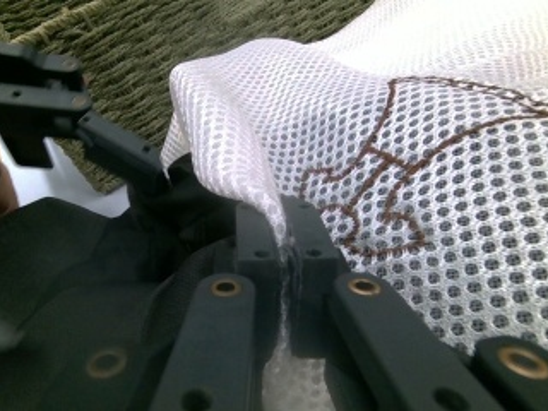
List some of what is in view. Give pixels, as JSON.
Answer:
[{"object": "brown stitched emblem", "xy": [410, 163]}, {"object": "mesh", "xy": [257, 153]}]

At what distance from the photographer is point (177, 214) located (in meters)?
0.160

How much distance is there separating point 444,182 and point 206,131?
0.068 m

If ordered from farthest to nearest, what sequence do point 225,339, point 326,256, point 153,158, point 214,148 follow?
1. point 153,158
2. point 214,148
3. point 326,256
4. point 225,339

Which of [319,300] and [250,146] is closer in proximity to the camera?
[319,300]

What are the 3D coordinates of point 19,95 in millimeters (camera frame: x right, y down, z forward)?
(-99, -43, 136)

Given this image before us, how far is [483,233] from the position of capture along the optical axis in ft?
0.298

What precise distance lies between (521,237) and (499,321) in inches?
0.75

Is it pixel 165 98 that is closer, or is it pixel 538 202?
pixel 538 202

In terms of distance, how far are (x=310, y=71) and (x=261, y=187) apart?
0.092m

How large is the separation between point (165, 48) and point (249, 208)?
0.204 m

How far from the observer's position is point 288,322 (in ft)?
0.285

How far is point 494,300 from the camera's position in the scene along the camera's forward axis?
0.279 feet

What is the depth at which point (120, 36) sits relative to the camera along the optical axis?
0.234 meters

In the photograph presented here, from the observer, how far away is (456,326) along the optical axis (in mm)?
87

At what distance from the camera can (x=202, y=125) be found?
11.5cm

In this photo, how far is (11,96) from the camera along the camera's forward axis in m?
0.132

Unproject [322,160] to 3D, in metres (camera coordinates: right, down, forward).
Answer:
(0.017, -0.016, 0.135)
